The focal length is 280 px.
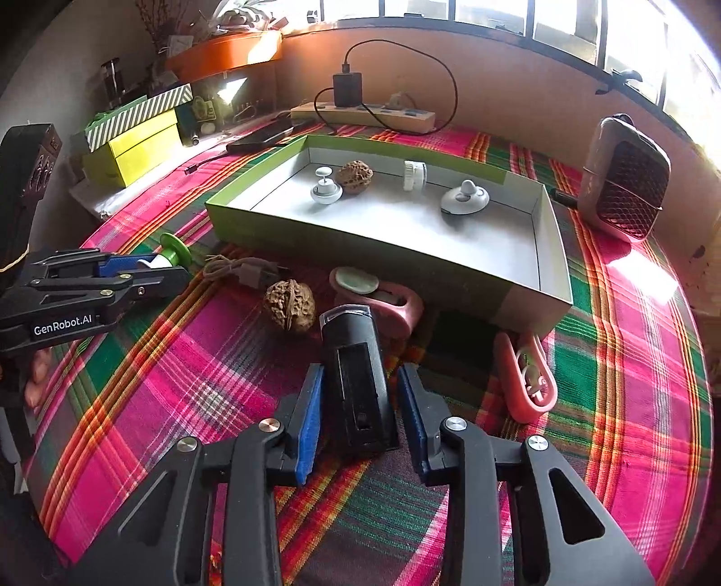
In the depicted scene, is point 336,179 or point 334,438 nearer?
point 334,438

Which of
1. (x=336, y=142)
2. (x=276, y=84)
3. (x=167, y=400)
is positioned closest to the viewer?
(x=167, y=400)

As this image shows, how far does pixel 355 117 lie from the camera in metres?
0.39

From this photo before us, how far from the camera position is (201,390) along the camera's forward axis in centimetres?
12.3

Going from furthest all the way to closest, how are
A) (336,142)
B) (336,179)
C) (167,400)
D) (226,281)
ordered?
1. (336,142)
2. (336,179)
3. (226,281)
4. (167,400)

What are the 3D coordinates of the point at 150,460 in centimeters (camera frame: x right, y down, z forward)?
(-10.7, 8.2, 9.5)

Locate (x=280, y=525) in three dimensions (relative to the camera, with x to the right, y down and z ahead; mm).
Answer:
(-32, 93, 85)

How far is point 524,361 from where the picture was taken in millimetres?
118

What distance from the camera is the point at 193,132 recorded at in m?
0.45

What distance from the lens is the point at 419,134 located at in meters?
0.36

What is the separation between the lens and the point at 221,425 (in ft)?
0.37

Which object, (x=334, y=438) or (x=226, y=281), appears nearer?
(x=334, y=438)

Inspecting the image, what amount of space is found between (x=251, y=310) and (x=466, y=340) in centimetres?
12.3

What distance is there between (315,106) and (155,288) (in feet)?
1.38

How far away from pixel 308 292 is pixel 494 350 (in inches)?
4.03

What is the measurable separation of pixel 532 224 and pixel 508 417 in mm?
178

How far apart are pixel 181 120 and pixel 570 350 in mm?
747

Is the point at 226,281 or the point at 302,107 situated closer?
the point at 226,281

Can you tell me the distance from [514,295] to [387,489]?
10.8 centimetres

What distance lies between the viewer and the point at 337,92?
1.252 ft

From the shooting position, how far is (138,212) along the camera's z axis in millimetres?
253

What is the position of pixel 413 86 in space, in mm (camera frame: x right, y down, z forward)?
(106, -412, 405)

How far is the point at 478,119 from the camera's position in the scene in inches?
15.58
